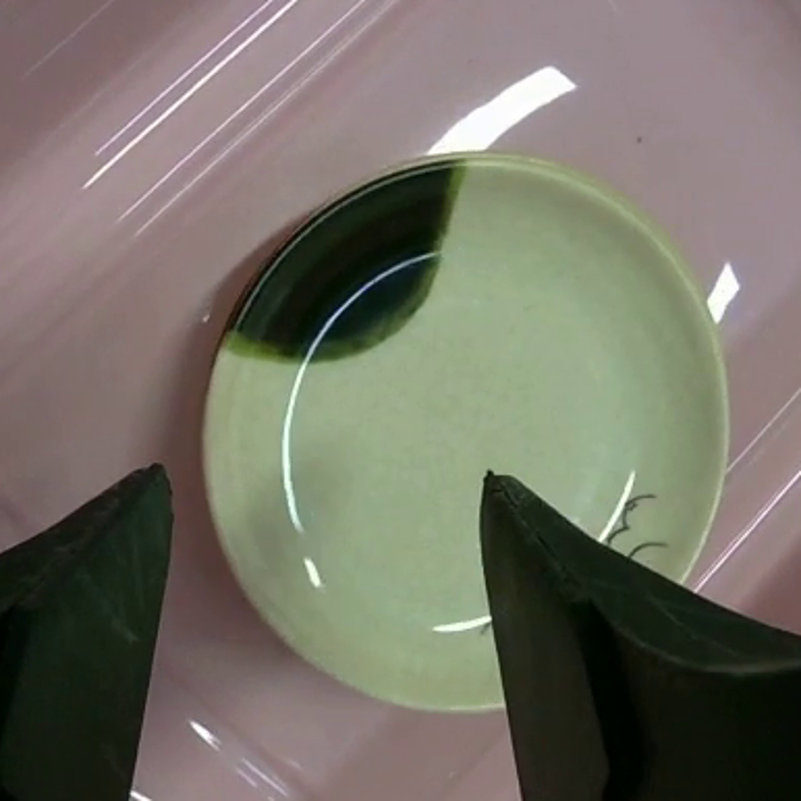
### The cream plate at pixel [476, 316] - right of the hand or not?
Yep

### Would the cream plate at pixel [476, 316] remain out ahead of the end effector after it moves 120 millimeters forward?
Nope

